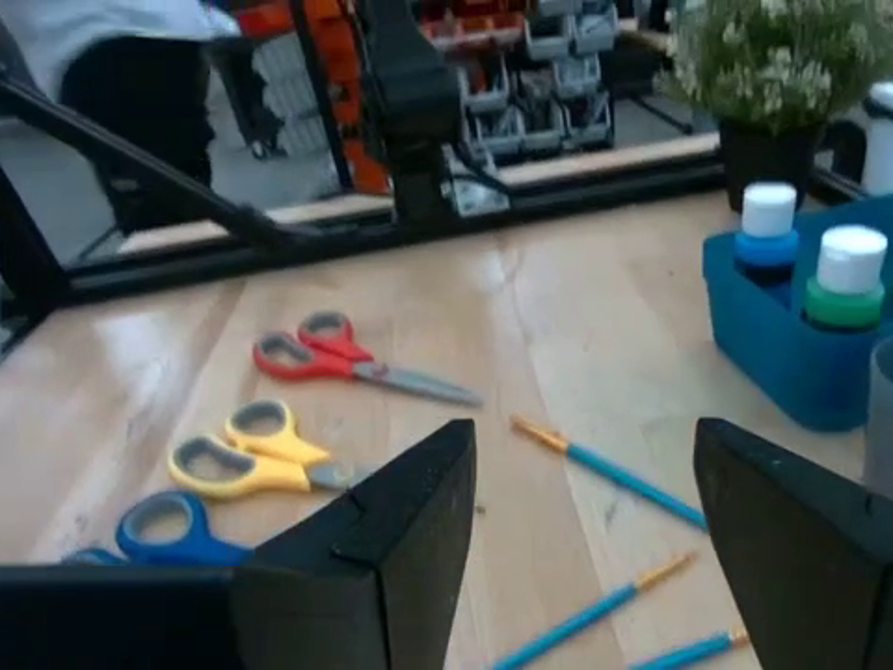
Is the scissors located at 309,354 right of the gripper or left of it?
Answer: left
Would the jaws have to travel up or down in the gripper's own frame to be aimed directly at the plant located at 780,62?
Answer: up
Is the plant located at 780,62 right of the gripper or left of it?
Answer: right
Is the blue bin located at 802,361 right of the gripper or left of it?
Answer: right
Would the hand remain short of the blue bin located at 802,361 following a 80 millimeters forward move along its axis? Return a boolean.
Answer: True
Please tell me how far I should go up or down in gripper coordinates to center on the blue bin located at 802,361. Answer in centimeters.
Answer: down: 5.7
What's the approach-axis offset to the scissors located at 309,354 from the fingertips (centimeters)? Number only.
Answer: 29.8
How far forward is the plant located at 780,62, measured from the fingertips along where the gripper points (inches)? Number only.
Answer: 14.6
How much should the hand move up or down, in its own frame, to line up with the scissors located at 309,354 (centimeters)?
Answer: down: 10.3
